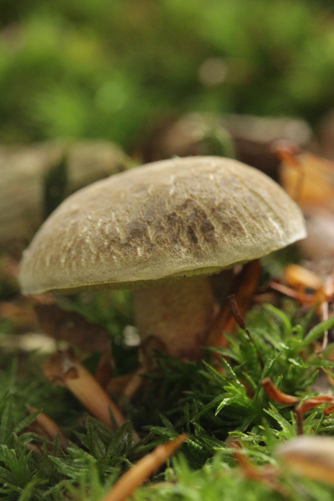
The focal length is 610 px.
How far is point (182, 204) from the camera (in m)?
0.117
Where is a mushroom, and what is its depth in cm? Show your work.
Position in the image: (163, 240)
Endpoints: (19, 274), (300, 210)
Span in pixels = √((300 − 19)² + (274 − 210)²) = 288 px
Actual span ≈ 5.6 cm
Depth = focal length × actual span / span in pixels = 610 × 5.6 / 288 = 11.9 cm
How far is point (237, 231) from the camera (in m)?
0.114
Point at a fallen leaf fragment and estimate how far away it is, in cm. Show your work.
Position in the image: (83, 388)
Endpoints: (50, 356), (137, 440)
Span in pixels = √((137 − 50)² + (440 − 356)²) = 121 px
Actual span ≈ 2.6 cm
Depth = focal length × actual span / span in pixels = 610 × 2.6 / 121 = 13.1 cm
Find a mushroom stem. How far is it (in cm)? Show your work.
Position in the image: (177, 314)
Endpoints: (135, 310), (214, 317)
Span in pixels = √((214 − 135)² + (317 − 310)²) = 79 px
Actual span ≈ 1.8 cm
Depth = focal length × actual span / span in pixels = 610 × 1.8 / 79 = 13.9 cm
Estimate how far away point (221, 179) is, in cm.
12.2
